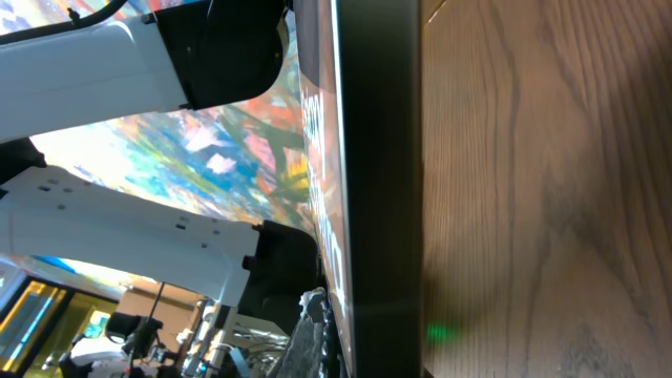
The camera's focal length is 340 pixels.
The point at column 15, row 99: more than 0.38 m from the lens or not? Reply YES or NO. NO
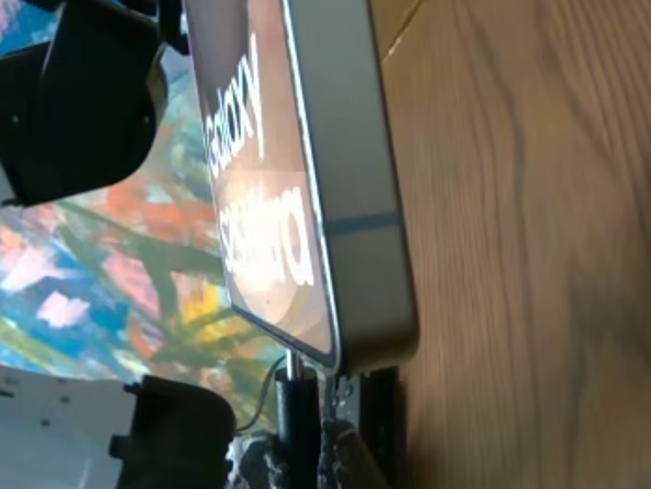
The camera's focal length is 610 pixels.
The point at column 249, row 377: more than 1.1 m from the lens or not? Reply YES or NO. YES
